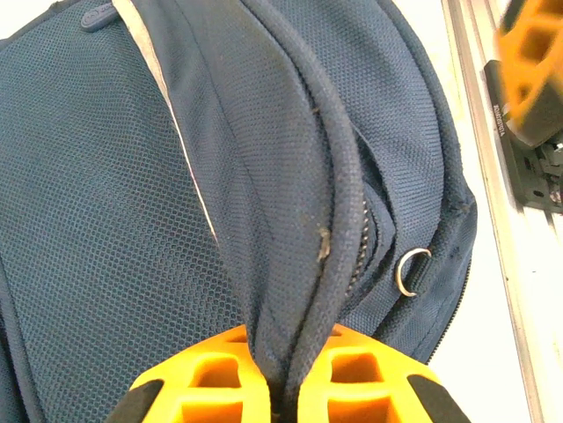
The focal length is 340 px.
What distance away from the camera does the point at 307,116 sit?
0.070 metres

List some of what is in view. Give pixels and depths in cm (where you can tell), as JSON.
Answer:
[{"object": "student bag", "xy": [132, 220], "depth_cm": 14.1}, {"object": "small metal ring", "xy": [412, 269]}]

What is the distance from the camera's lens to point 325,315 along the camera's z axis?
0.209ft

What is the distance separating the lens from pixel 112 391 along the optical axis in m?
0.122

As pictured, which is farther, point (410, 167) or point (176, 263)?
point (176, 263)

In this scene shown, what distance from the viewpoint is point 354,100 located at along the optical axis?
0.087 metres

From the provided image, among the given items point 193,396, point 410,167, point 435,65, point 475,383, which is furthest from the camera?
point 435,65

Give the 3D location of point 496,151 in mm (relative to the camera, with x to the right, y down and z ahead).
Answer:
(227, -60, 353)

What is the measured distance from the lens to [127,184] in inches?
5.82

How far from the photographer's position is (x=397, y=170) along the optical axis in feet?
0.277

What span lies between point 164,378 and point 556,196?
1.292 ft

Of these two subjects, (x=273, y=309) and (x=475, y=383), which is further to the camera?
(x=475, y=383)

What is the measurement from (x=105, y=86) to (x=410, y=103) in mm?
153

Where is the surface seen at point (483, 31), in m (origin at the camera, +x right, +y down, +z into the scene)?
(0.276, -0.238, 0.455)

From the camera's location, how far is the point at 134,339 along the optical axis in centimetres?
12.4

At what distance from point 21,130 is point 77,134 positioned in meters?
0.034

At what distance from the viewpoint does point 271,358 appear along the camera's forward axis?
0.070m

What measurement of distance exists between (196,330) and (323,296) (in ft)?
0.237
